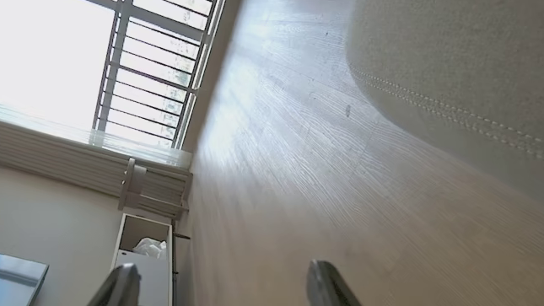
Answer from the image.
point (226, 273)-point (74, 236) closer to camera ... point (226, 273)
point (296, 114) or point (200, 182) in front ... point (296, 114)
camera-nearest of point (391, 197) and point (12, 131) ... point (391, 197)
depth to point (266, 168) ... 1.66 metres
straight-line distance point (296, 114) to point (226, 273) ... 0.75 metres
